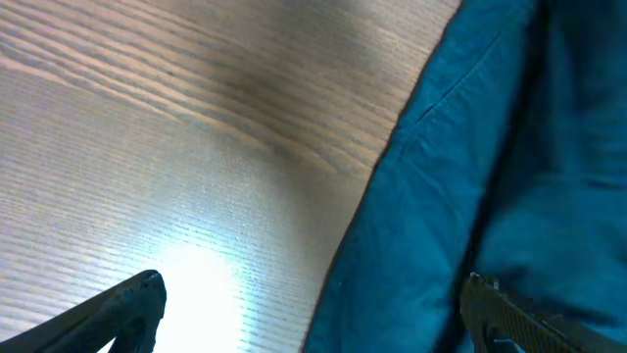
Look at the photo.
The shorts at x=460, y=216 lies at roughly 0.310 m from the camera.
The estimated distance from the shorts at x=460, y=216 to the worktop at x=147, y=127 is 0.290 m.
In camera coordinates, point x=253, y=40 has a depth of 0.265 m.
Seen from the camera, the worktop at x=147, y=127 lies at a depth of 0.246 m.
From where the picture was taken, point x=273, y=29 is about 0.269 m away.
